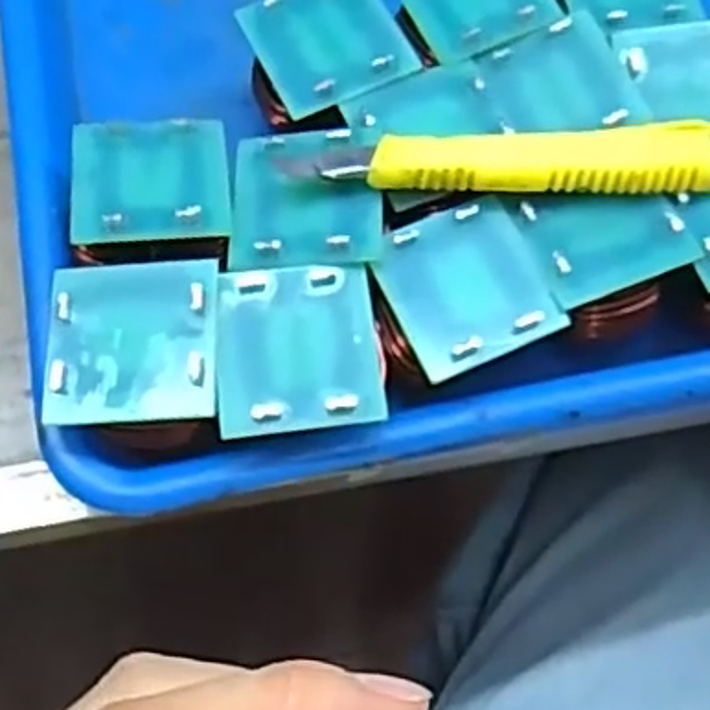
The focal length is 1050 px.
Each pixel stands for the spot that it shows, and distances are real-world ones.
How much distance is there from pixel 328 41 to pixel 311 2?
16mm

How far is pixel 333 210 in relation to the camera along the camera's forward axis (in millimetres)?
303

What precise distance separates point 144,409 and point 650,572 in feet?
0.925

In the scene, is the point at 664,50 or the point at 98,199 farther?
the point at 664,50

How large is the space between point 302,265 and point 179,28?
0.461ft

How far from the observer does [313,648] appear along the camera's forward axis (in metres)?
1.077

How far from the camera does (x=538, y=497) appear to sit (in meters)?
0.560

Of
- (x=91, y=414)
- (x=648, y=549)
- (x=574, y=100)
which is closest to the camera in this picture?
(x=91, y=414)

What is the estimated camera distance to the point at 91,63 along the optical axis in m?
0.374

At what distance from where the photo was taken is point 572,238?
1.001 feet

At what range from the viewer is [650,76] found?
328 mm

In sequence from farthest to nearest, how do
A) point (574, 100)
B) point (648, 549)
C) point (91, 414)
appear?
1. point (648, 549)
2. point (574, 100)
3. point (91, 414)

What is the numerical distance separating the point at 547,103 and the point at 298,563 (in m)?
0.817

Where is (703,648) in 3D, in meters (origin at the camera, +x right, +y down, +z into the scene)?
(0.148, 0.124, 0.449)

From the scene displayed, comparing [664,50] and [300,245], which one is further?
[664,50]

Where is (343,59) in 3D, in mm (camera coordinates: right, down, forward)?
(-4, -94, 325)

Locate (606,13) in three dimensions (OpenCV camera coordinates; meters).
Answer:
(0.083, -0.112, 0.336)

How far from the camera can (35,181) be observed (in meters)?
0.326

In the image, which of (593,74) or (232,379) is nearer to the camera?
(232,379)

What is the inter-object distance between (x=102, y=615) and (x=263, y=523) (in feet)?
0.588

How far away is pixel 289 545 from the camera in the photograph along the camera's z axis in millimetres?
1080

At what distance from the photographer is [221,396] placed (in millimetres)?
283
